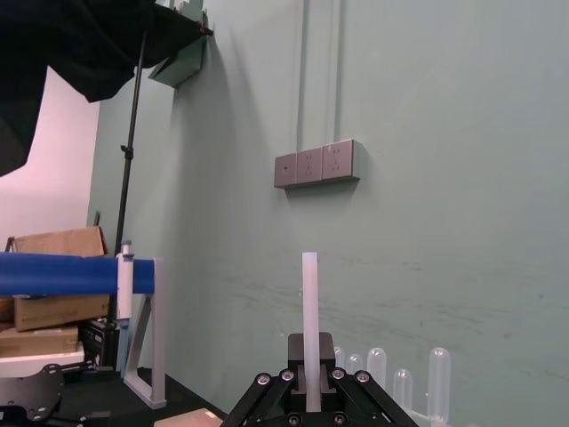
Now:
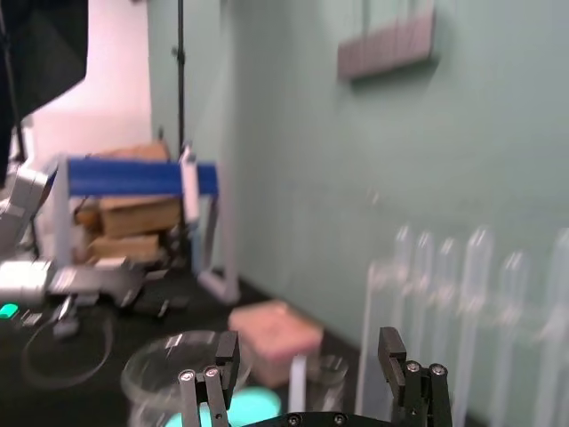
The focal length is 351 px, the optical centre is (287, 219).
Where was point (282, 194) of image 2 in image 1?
[219, 288]
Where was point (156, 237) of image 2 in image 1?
[75, 329]
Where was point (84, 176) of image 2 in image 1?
[8, 272]
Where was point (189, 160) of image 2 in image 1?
[127, 258]
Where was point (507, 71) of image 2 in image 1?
[410, 195]
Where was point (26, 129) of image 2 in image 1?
out of view
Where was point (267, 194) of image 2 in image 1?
[204, 287]
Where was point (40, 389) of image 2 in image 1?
out of view
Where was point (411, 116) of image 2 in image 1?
[337, 224]
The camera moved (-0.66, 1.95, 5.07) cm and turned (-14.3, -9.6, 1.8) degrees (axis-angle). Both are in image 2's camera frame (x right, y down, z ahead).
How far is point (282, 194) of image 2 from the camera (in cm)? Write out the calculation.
Match in image 1: (219, 288)
Lens distortion: small
Corrected for the turn = (219, 288) rotated by (14.3, 9.6, -1.8) degrees = (280, 200)
Shift in y = 200 − 194 = 6 px, too small to triangulate
Depth ≈ 117.9 cm
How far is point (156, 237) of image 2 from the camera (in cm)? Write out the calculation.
Match in image 1: (75, 329)
Lens distortion: small
Corrected for the turn = (75, 329) rotated by (14.3, 9.6, -1.8) degrees = (158, 238)
Shift in x = 158 − 156 = 2 px, too small to triangulate
Depth ≈ 183.4 cm
